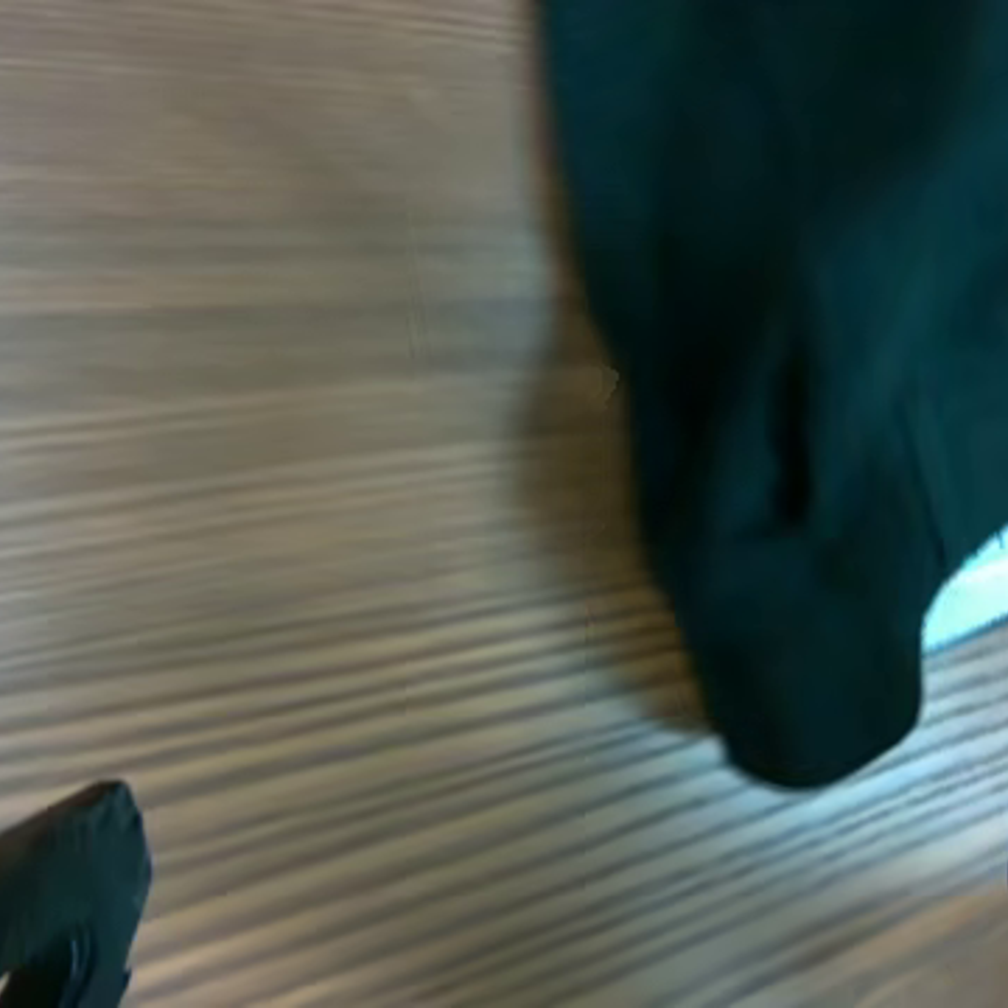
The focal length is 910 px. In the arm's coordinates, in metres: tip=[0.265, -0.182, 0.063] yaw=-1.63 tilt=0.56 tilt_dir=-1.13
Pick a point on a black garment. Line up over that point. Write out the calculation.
Black garment: pixel (936, 205)
Where the gripper would land: (372, 615)
Error right in the picture: about 0.129 m
Error up in the picture: about 0.079 m
Picture right, in the arm's axes = (cos(yaw), sin(yaw)) = (cos(-1.63), sin(-1.63)) = (-0.059, -0.998)
Picture up, in the arm's axes = (-sin(yaw), cos(yaw)) = (0.998, -0.059)
Move = error right * picture right + error up * picture up = 0.129 * (-0.059, -0.998) + 0.079 * (0.998, -0.059) = (0.071, -0.133) m
Target = tip + move = (0.265, -0.182) + (0.071, -0.133) = (0.336, -0.315) m
Length of the move = sqrt(0.071^2 + (-0.133)^2) = 0.151 m
Lined up to begin with (within 0.02 m)? 0.151 >= 0.02, so no
